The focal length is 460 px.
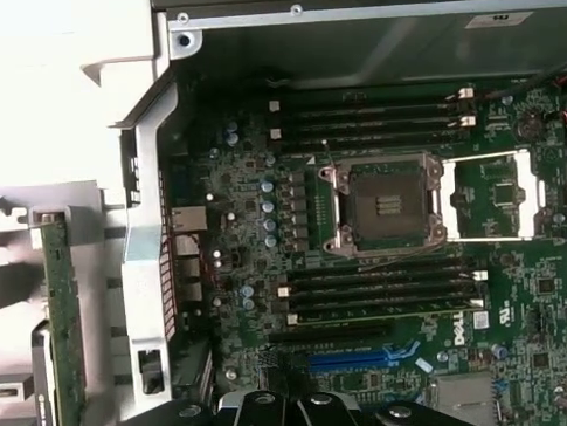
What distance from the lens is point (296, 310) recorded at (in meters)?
0.342

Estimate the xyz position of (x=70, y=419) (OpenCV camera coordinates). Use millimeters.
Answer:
(-144, 140, 296)

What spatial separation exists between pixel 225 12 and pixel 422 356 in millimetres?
288

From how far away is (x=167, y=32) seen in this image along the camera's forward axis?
201 millimetres

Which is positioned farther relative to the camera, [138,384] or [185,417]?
[138,384]

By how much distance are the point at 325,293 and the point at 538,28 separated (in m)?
0.216

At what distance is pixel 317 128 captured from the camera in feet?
1.162

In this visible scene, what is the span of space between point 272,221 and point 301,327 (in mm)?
84

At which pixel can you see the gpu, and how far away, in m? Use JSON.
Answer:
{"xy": [63, 317], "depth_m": 0.299}

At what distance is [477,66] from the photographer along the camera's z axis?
336 millimetres

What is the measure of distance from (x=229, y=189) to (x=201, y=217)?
0.134 ft

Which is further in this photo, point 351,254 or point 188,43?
point 351,254

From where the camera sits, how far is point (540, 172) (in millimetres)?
370

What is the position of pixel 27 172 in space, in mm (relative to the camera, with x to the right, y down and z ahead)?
(-205, -32, 357)

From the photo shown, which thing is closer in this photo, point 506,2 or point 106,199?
point 506,2

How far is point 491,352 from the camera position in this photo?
1.195ft

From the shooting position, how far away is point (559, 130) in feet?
1.218

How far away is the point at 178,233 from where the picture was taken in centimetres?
31.9
